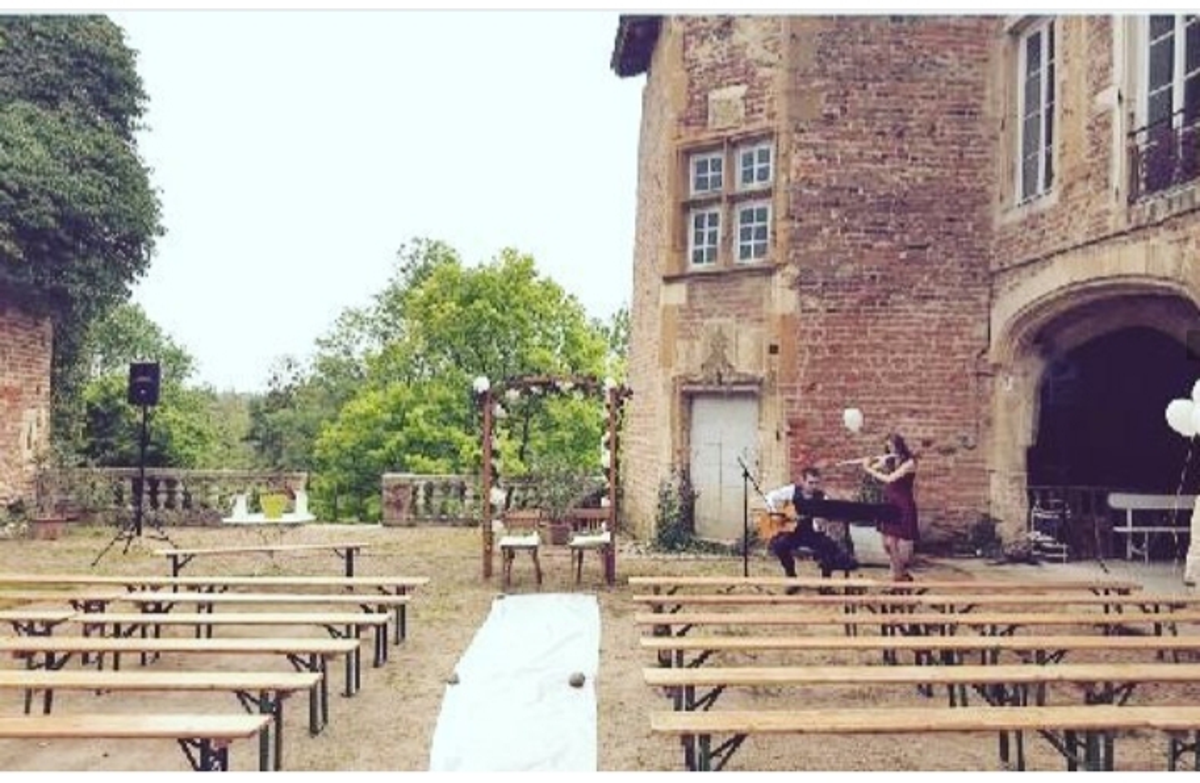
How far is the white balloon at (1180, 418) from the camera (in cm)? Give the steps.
Opposite edges: (1183, 398), (1183, 437)
Actual size ≈ 30.2 cm
Apparent size = 437 - 398 = 39 px
Focal length ≈ 990 px
Depth = focal length × actual size / apparent size = 990 × 30.2 / 39 = 766.6 cm
